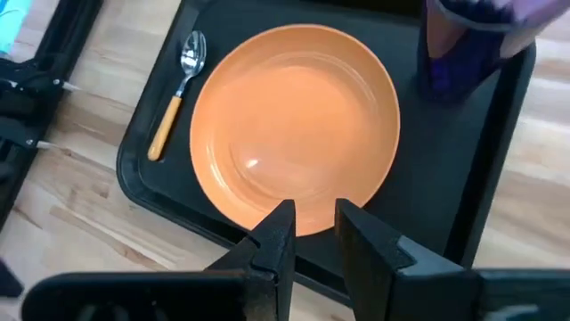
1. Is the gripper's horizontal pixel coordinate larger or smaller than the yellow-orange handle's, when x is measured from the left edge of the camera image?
larger
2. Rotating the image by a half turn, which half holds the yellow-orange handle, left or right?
right
